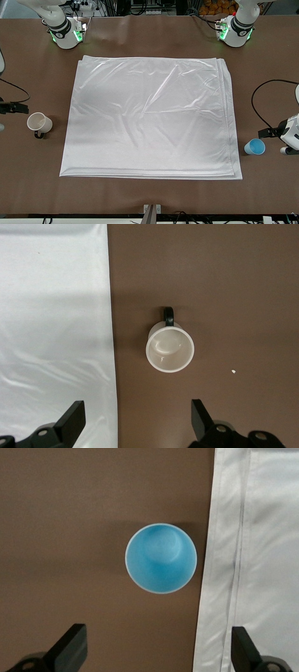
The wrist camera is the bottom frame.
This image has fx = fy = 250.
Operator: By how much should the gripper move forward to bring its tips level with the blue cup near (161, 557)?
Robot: 0.183 metres
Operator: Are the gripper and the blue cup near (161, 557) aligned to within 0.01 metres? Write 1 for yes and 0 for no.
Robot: 0
